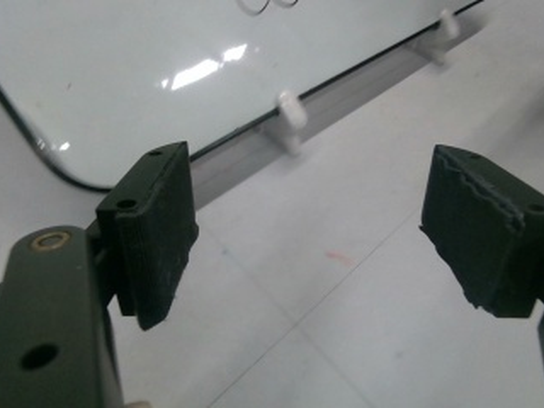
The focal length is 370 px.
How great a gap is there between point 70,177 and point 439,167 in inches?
5.62

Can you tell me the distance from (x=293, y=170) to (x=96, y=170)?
108 millimetres

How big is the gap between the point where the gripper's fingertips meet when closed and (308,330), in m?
0.087

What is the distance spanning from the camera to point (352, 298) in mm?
178

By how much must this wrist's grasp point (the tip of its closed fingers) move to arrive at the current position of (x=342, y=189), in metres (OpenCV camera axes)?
(0.033, -0.004, 0.110)

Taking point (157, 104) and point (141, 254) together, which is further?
point (157, 104)

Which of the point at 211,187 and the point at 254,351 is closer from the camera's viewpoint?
the point at 254,351

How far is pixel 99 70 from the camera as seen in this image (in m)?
0.164

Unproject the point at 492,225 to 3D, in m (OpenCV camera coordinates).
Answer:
(0.049, 0.005, 0.080)

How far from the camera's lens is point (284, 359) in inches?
6.27

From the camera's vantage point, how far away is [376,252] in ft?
0.635

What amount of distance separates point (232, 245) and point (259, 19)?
4.90 inches

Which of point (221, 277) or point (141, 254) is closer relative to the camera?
point (141, 254)

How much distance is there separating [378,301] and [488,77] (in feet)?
0.764

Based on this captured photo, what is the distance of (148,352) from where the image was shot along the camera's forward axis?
15.8 centimetres

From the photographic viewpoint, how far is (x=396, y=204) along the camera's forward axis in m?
0.213

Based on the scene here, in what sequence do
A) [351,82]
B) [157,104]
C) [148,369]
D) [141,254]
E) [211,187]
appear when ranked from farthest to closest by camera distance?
[351,82]
[211,187]
[157,104]
[148,369]
[141,254]

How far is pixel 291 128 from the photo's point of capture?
0.684 ft

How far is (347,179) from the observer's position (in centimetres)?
22.2

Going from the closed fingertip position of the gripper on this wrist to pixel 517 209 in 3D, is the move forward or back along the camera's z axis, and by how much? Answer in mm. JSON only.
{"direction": "back", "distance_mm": 34}

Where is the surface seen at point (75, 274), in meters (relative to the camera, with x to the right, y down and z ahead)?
(-0.034, 0.012, 0.066)

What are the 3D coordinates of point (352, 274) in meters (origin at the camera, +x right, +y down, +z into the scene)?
(0.041, 0.036, 0.185)

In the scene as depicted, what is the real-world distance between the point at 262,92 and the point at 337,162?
0.064 metres

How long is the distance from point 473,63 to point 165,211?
0.322 meters

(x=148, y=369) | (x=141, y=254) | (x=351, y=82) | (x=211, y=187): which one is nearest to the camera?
(x=141, y=254)

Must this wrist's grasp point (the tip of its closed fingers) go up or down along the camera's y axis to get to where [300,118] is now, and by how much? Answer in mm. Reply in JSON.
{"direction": "up", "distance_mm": 44}

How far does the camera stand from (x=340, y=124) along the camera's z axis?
250mm
